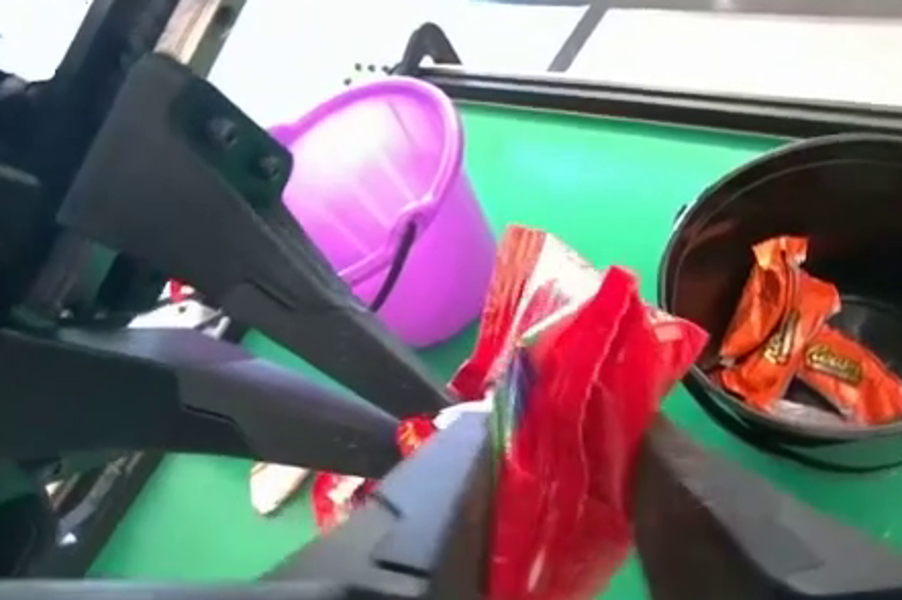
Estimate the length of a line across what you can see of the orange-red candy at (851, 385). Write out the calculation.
True size: about 3.2 cm
Edge pixels: (835, 406), (875, 357)
Apparent size = sqrt((875 - 835)^2 + (406 - 357)^2) = 63 px
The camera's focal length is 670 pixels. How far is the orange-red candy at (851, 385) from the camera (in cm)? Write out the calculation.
Distance from the camera = focal length * true size / apparent size = 670 * 3.2 / 63 = 34.0 cm
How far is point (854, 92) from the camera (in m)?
1.45
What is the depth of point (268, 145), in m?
0.13
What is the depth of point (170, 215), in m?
0.10
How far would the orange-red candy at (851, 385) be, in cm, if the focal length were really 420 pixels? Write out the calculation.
Distance from the camera = focal length * true size / apparent size = 420 * 3.2 / 63 = 21.3 cm
